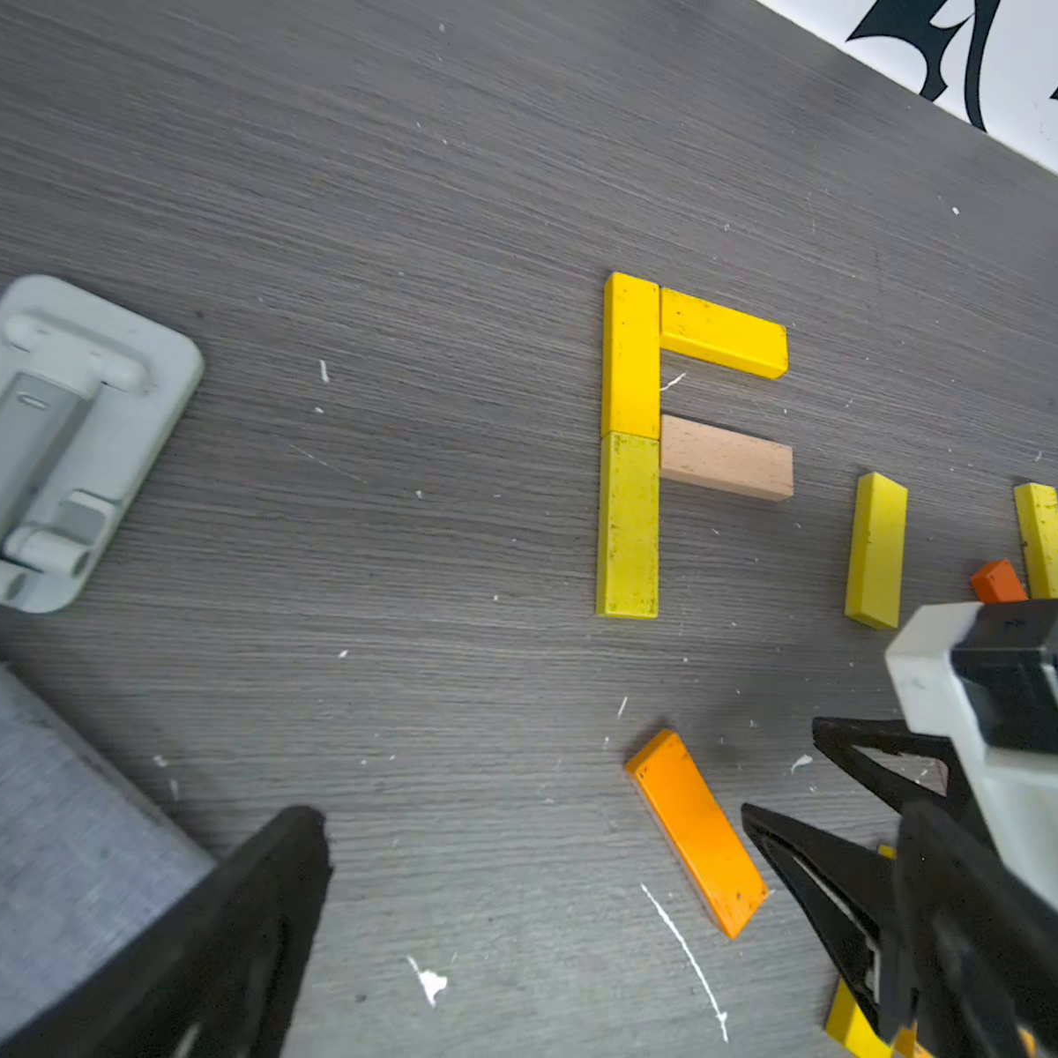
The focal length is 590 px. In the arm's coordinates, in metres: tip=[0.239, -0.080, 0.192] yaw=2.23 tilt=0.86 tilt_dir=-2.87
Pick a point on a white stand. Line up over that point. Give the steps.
White stand: pixel (18, 439)
Going straight down, the gripper lands at: (428, 761)
Offset right in the picture ≈ -0.149 m
Offset up in the picture ≈ 0.103 m
Picture right, in the arm's axes = (cos(yaw), sin(yaw)) = (cos(2.23), sin(2.23)) = (-0.612, 0.790)
Picture up, in the arm's axes = (-sin(yaw), cos(yaw)) = (-0.790, -0.612)
Move = offset right × picture right + offset up × picture up = -0.149 × (-0.612, 0.790) + 0.103 × (-0.790, -0.612) = (0.010, -0.181) m
Target = tip + move = (0.239, -0.080) + (0.010, -0.181) = (0.249, -0.261) m
Distance to move = √(0.010² + (-0.181)²) = 0.181 m
Lined up already (within 0.02 m)? 0.181 ≥ 0.02, so no
